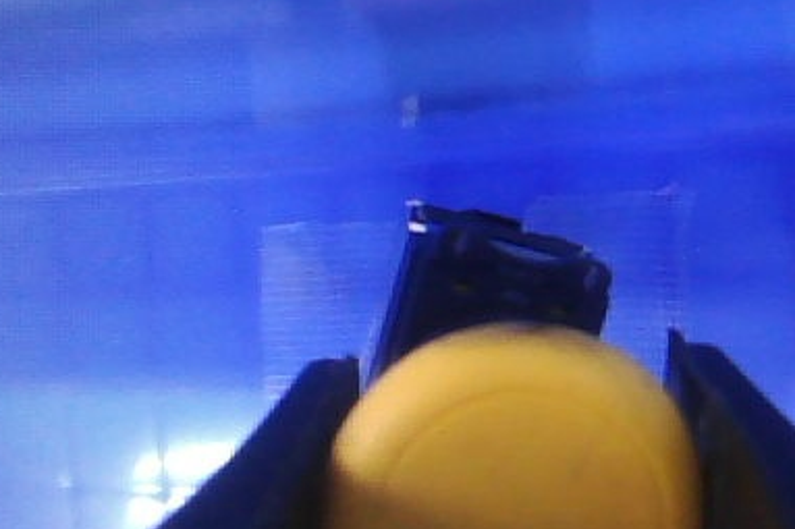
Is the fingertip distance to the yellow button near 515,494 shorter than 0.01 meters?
no
